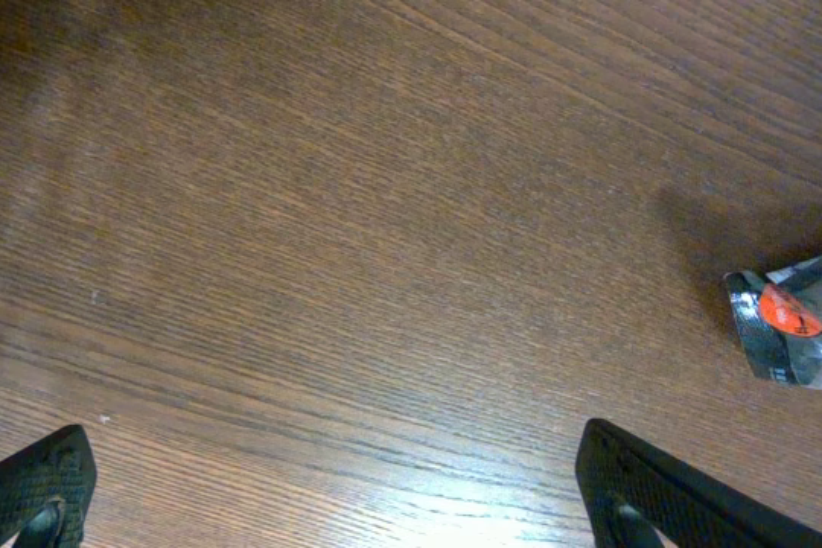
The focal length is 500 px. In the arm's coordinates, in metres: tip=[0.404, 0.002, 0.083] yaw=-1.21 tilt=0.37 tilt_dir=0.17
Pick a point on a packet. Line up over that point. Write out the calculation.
Packet: at (780, 299)
Going straight down, the gripper lands at: (318, 341)
Offset right in the image: about 0.171 m
Offset up in the image: about 0.018 m
Image right, in the arm's axes = (cos(yaw), sin(yaw)) = (cos(-1.21), sin(-1.21)) = (0.353, -0.936)
Image up, in the arm's axes = (-sin(yaw), cos(yaw)) = (0.936, 0.353)
Move = offset right * image right + offset up * image up = 0.171 * (0.353, -0.936) + 0.018 * (0.936, 0.353) = (0.077, -0.154) m
New position = tip + move = (0.404, 0.002) + (0.077, -0.154) = (0.481, -0.152) m
Distance to move = sqrt(0.077^2 + (-0.154)^2) = 0.172 m
Lined up before the move (within 0.02 m)? 0.172 >= 0.02, so no
